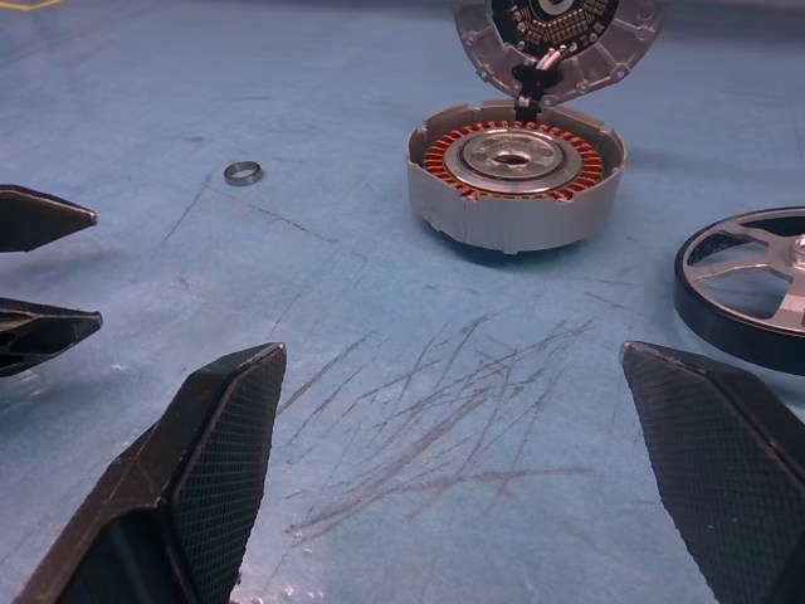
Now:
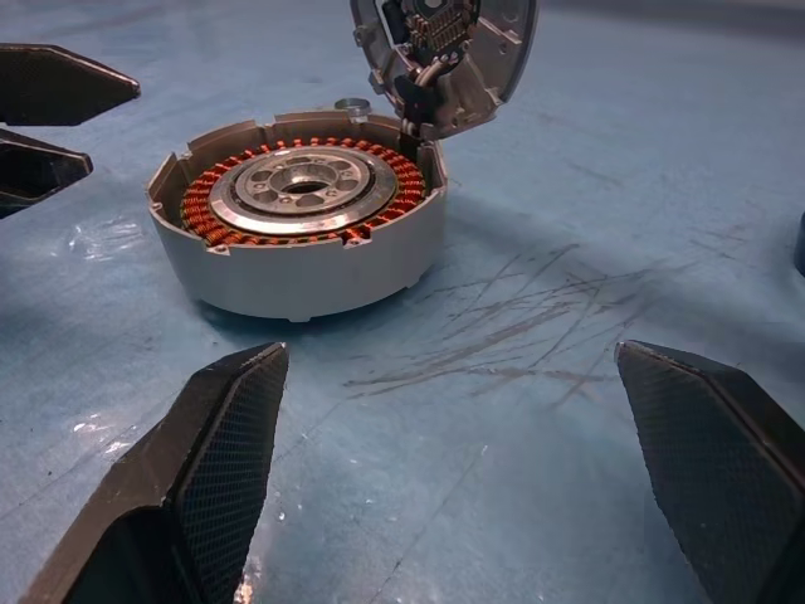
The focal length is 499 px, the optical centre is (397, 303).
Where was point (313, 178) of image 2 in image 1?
moved
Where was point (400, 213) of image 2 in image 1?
moved
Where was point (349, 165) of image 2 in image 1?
moved
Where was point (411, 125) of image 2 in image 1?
moved
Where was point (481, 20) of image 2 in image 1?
moved
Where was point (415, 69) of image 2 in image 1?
moved
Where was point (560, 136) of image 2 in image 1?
hidden
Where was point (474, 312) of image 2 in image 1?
[399, 417]
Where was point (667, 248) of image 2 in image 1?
[566, 306]
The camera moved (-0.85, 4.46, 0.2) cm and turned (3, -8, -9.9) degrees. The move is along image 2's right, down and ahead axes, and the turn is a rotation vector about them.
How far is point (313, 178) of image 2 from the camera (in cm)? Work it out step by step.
Match in image 1: it moved, so can't triangulate
Estimated depth ≈ 16.6 cm
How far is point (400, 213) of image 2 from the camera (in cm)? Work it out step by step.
Match in image 1: it moved, so can't triangulate
Estimated depth ≈ 14.9 cm
